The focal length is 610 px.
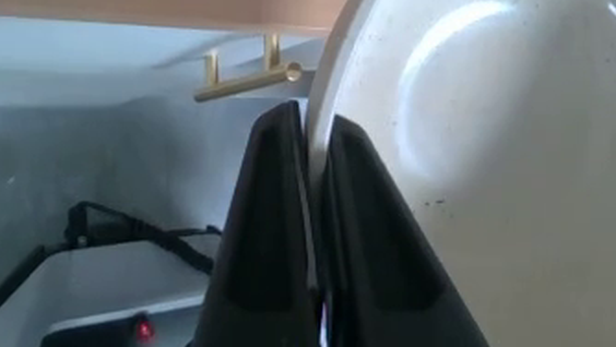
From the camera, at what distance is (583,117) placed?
194 millimetres

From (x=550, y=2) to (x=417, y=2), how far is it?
0.158ft

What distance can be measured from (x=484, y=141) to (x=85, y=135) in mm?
845

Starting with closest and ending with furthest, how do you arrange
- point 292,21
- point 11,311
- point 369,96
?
point 369,96 → point 292,21 → point 11,311

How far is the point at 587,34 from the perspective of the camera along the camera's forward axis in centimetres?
18.5

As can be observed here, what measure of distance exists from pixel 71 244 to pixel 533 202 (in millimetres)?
678

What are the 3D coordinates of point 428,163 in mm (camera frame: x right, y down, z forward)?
(35, -3, 180)

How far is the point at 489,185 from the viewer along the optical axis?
19.0 centimetres

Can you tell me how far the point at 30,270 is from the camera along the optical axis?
743mm

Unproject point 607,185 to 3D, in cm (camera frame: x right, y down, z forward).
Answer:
(9.4, 0.4, 19.8)

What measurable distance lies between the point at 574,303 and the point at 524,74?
0.238 ft

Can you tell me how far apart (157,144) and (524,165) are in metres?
0.855

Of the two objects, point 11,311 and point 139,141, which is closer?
point 11,311

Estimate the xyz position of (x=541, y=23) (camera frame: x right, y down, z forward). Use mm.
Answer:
(68, -44, 181)

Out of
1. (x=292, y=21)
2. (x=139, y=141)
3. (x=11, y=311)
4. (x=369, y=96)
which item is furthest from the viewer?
(x=139, y=141)

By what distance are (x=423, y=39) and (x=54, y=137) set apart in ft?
2.779

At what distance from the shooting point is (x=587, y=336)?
189mm

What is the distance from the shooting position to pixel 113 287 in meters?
0.749

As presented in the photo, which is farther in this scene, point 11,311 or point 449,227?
point 11,311

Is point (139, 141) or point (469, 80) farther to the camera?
point (139, 141)

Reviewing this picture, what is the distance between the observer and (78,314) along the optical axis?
722mm

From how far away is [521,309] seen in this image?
0.189 m

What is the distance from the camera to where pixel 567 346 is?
18.7 cm
